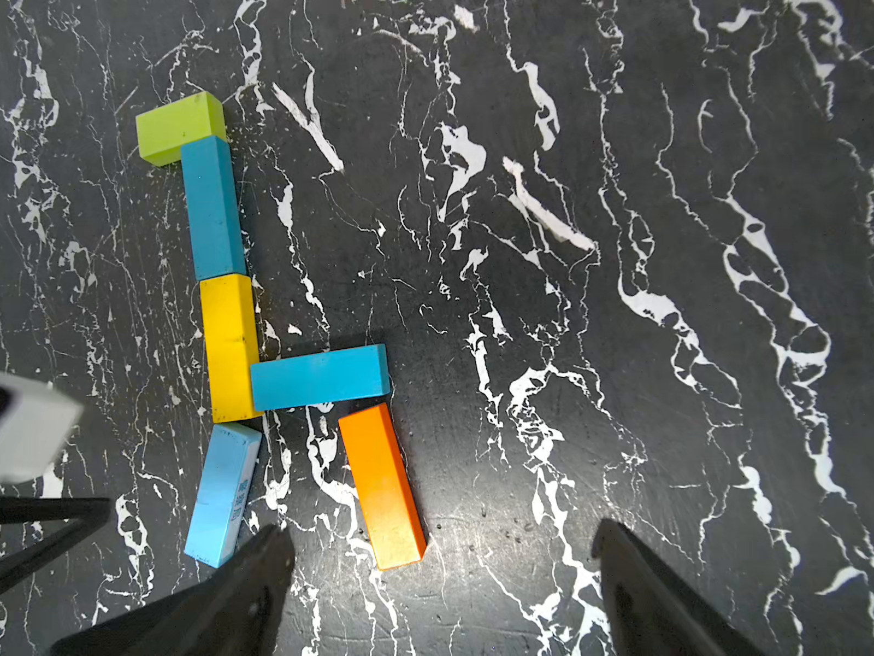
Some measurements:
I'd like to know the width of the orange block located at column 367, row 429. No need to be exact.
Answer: Roughly 3 centimetres.
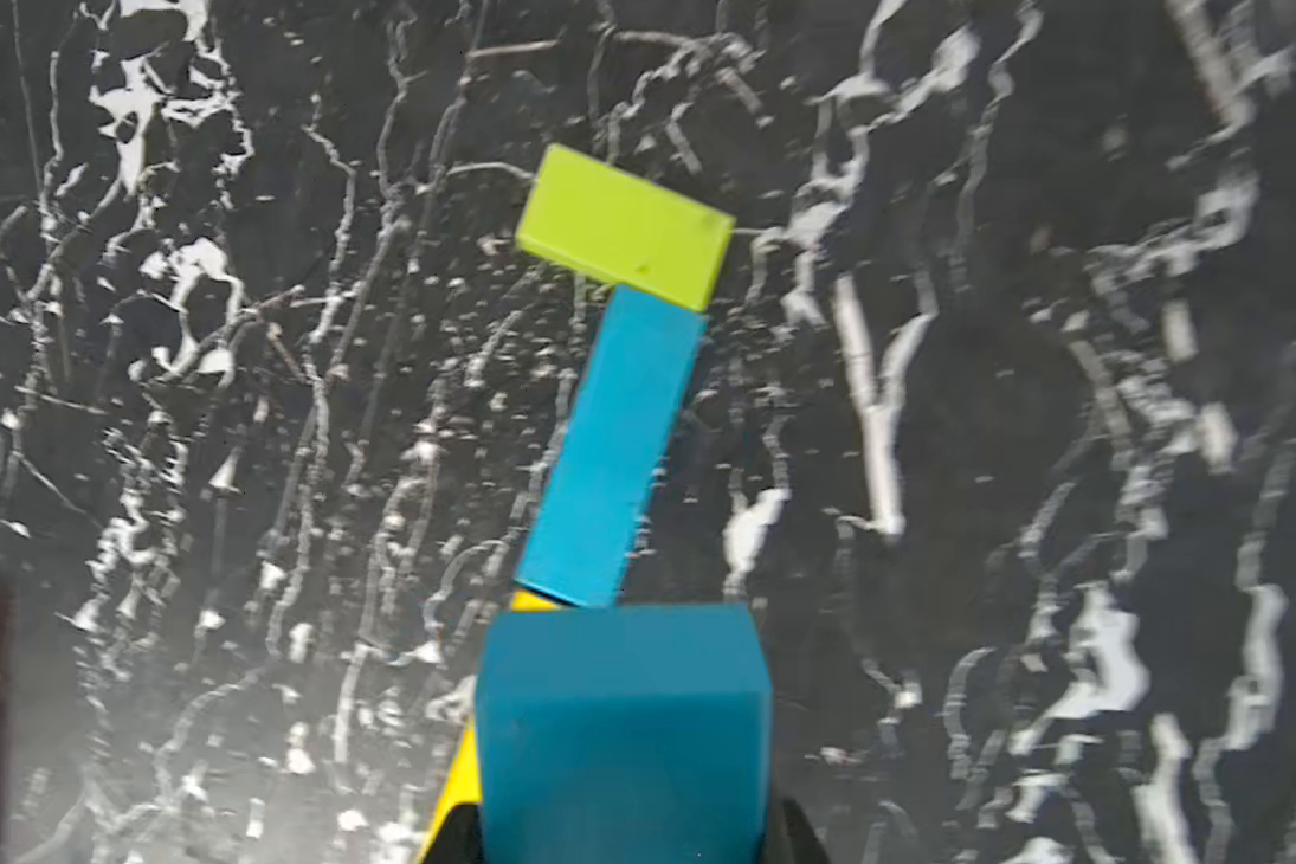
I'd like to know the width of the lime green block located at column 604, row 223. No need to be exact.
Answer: Roughly 3 centimetres.
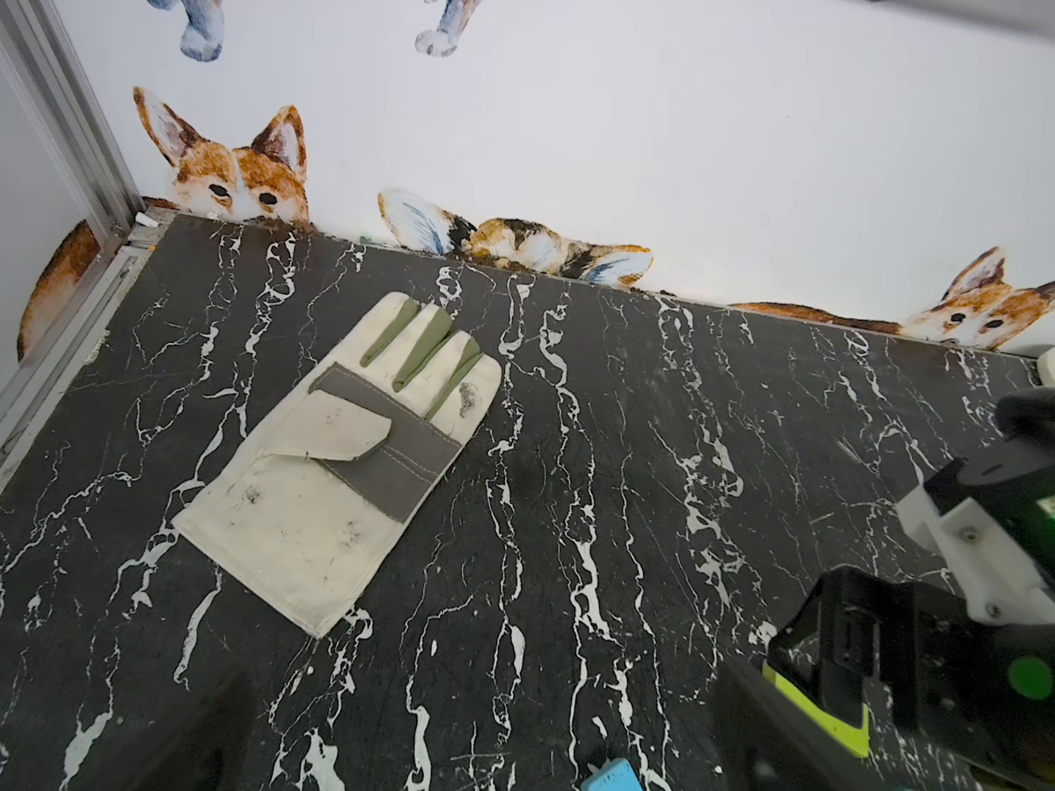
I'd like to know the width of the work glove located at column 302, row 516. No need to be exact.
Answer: Roughly 13 centimetres.
